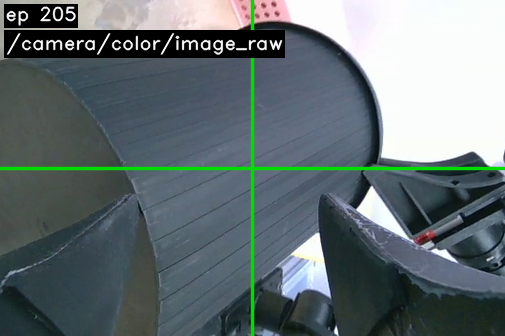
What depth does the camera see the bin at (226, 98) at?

229mm.

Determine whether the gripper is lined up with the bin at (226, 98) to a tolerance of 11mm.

Nope.

